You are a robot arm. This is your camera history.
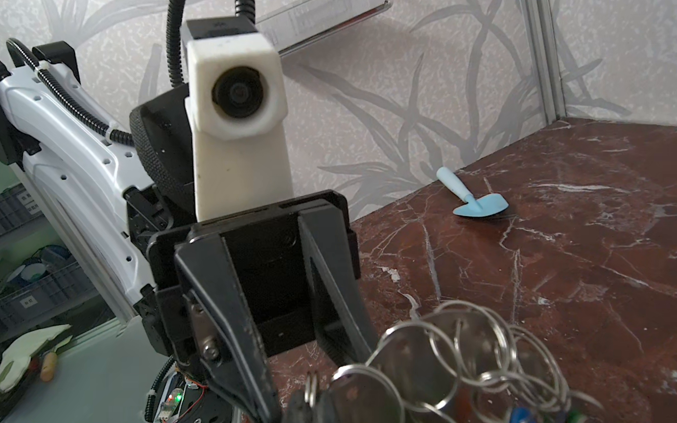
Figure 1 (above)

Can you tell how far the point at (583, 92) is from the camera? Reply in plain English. Depth: 73.2 cm.
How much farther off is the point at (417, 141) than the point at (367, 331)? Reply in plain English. 66.3 cm behind.
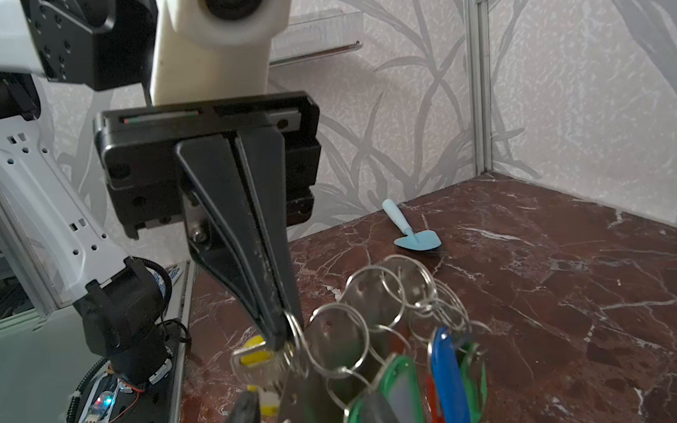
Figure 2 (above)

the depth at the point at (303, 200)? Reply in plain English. It's 19.4 cm away.
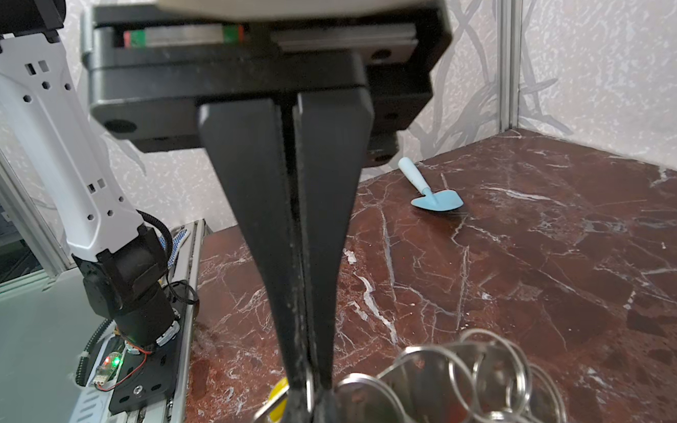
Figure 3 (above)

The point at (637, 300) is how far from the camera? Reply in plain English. About 36.6 cm from the camera.
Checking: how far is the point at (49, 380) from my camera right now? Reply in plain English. I'd say 40.9 cm.
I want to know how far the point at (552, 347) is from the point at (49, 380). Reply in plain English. They're about 57.6 cm apart.
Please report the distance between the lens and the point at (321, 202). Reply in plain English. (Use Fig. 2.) 81.4 cm or so.
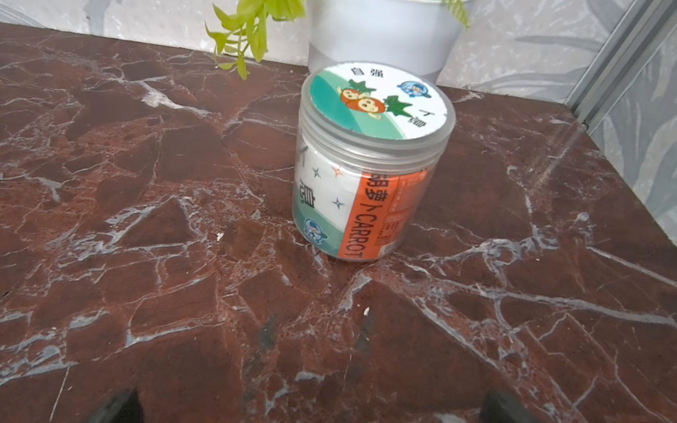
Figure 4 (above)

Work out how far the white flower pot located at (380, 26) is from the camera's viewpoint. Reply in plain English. Roughly 22.6 cm from the viewpoint.
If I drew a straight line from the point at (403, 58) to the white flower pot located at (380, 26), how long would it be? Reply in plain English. That's roughly 2.8 cm.
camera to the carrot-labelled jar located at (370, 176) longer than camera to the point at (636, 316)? No
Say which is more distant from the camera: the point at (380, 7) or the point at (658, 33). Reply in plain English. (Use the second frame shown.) The point at (380, 7), I'd say.
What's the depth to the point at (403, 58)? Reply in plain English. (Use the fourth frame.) It's about 24.4 cm away.
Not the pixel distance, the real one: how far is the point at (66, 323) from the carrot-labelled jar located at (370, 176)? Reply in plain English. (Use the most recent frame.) The distance is about 17.3 cm.
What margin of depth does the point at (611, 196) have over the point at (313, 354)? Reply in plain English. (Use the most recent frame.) The point at (611, 196) sits 14.0 cm further back.
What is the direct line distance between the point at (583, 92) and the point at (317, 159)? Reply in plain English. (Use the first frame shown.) Just about 54.4 cm.
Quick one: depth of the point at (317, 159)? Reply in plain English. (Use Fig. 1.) Close to 74.5 cm.
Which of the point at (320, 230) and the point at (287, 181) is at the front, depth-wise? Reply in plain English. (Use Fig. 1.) The point at (320, 230).
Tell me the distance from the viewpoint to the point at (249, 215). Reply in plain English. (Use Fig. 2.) It's 13.0 cm away.
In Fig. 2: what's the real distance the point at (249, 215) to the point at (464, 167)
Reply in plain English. Roughly 86.7 cm in a straight line.
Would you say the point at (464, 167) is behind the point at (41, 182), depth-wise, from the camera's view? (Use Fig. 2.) Yes
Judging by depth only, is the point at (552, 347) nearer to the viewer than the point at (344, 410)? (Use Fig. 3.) No
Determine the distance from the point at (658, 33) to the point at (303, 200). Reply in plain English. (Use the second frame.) Somewhere around 61.5 cm.
